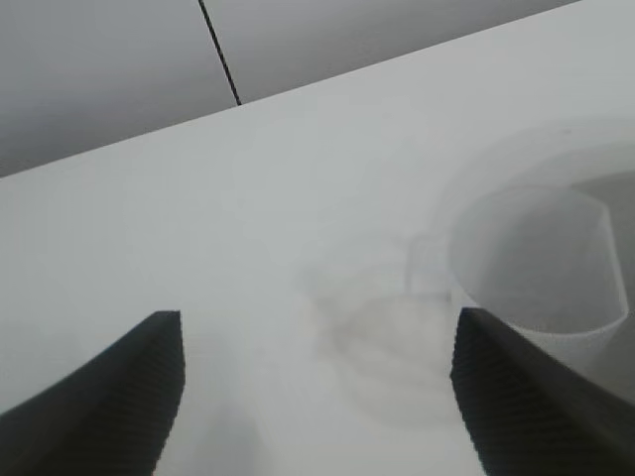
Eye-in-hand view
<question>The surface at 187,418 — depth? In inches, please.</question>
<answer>Around 10.8in.</answer>
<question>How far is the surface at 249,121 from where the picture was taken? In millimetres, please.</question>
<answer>Around 436mm.</answer>
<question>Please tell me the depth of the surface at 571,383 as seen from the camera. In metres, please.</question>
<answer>Around 0.086m.</answer>
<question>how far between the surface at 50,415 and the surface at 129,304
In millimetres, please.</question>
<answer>Around 270mm.</answer>
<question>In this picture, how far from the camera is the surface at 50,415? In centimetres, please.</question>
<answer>Around 7.7cm.</answer>
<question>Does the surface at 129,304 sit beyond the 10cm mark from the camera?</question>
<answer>Yes.</answer>
